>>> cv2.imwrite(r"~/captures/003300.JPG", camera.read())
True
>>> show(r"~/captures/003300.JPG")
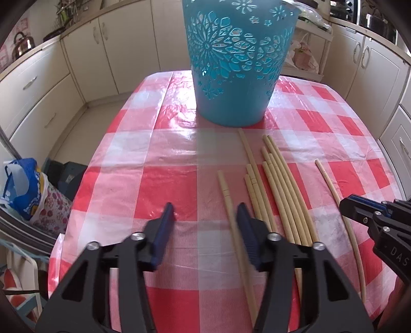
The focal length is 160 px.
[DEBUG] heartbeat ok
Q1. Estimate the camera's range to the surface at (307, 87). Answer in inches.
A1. Approximately 10.8 inches.

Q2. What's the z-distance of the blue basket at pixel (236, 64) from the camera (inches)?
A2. About 4.7 inches.

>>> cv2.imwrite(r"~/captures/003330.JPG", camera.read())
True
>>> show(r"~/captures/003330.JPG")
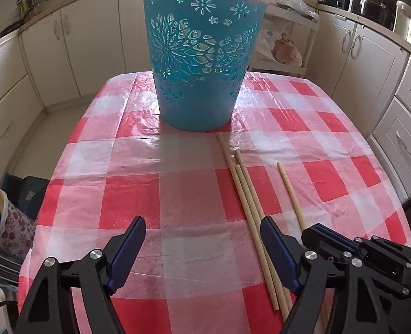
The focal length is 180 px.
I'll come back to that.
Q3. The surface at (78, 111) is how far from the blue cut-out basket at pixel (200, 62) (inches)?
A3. It comes to 46.6 inches.

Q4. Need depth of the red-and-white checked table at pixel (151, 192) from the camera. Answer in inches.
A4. The red-and-white checked table at pixel (151, 192) sits about 6.1 inches away.

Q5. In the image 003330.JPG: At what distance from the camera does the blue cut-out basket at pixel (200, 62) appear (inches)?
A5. Somewhere near 5.4 inches.

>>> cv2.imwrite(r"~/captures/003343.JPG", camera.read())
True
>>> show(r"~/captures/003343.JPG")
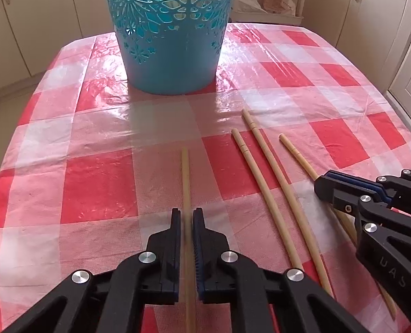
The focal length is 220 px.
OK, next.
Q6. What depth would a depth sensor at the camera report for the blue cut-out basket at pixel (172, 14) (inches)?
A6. Depth: 4.9 inches.

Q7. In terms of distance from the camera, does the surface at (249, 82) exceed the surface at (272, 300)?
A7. Yes.

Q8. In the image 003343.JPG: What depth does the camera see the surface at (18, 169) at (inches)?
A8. The camera is 5.2 inches from the surface at (18, 169).

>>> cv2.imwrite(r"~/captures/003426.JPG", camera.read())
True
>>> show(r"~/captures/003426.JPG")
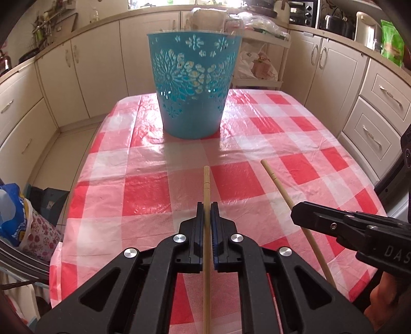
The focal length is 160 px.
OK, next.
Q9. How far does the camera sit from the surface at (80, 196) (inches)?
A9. 6.0 inches or so.

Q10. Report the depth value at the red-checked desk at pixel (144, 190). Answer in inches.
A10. Depth: 6.8 inches.

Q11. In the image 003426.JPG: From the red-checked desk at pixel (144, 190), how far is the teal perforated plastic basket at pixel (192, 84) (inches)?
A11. Roughly 5.3 inches.

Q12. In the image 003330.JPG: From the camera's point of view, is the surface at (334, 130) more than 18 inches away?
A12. No.

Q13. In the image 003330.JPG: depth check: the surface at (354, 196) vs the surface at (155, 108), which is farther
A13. The surface at (155, 108) is farther.

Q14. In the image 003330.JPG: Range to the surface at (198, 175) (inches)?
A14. 6.7 inches from the camera.

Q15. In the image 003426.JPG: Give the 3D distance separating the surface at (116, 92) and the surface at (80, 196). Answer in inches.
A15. Roughly 39.8 inches in a straight line.

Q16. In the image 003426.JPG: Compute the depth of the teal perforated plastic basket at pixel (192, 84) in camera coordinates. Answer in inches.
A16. 6.6 inches, roughly.

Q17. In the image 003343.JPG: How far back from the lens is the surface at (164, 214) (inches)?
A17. 5.1 inches.

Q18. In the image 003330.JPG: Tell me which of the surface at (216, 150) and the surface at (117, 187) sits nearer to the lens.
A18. The surface at (117, 187) is nearer the lens.

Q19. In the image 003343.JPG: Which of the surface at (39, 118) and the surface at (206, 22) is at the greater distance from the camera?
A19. The surface at (39, 118) is further away.

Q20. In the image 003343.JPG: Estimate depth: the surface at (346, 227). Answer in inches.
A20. The camera is 5.2 inches from the surface at (346, 227).

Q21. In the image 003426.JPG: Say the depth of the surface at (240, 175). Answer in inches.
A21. It's roughly 7.7 inches from the lens.

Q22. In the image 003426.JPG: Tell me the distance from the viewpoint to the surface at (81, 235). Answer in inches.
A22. Approximately 4.8 inches.

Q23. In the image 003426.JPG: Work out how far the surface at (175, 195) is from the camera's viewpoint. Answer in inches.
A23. Maybe 6.8 inches.

